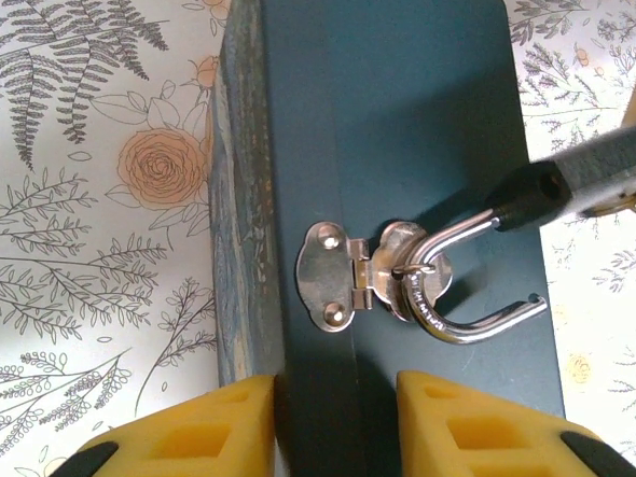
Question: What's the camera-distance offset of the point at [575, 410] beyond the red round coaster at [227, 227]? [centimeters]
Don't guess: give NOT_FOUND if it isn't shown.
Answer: NOT_FOUND

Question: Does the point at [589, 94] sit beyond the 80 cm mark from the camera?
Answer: no

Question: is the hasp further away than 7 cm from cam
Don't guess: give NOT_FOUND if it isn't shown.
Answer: yes

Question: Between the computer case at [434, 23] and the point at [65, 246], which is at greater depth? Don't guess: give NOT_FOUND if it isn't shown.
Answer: NOT_FOUND

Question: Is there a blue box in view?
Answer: yes

